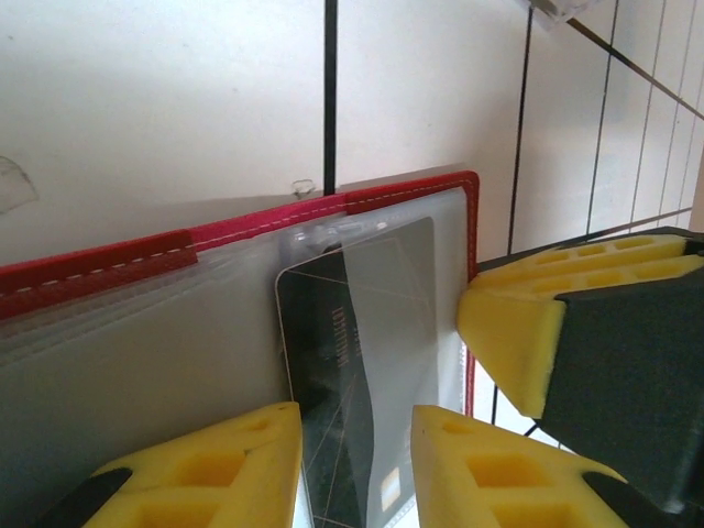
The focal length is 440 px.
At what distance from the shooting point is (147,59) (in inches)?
2.80

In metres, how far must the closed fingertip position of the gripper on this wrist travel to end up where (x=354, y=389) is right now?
0.015

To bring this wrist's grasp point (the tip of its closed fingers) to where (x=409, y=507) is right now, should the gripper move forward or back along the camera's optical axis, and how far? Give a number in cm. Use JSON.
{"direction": "forward", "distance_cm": 4.3}

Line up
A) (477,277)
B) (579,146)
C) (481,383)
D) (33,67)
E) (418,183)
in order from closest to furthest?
(33,67), (418,183), (477,277), (481,383), (579,146)

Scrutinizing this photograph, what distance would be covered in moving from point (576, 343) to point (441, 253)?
0.045 meters

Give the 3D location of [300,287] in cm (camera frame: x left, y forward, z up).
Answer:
(1.1, 9.4, -0.5)

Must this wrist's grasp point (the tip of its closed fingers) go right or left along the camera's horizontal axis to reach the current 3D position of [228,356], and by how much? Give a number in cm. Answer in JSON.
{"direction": "left", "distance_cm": 2.6}

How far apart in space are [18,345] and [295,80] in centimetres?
7.0

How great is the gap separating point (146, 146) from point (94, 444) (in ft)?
0.167

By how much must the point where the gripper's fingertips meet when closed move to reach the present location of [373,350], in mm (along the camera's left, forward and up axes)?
(-5, 19, 13)

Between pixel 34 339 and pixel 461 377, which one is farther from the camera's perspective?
pixel 461 377

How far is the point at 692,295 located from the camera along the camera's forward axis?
9.0cm

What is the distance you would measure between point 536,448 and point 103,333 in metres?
0.073

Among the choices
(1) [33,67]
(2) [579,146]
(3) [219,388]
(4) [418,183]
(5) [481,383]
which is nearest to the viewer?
(1) [33,67]

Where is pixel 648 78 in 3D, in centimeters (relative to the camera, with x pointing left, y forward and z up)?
(-20.0, 28.9, 12.6)

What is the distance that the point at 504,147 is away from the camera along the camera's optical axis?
0.162m

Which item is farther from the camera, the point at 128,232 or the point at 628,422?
the point at 628,422

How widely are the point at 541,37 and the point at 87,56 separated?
16.5 cm

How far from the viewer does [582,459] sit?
67mm

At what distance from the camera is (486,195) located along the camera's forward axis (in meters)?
0.158

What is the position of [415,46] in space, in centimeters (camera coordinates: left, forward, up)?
(-1.8, 11.7, 6.0)

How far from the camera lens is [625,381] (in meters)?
0.100

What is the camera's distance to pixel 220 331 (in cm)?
8.5

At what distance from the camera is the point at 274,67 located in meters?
0.088

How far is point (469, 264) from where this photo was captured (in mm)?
147

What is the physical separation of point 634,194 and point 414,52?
0.878 feet

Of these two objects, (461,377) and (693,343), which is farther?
(461,377)
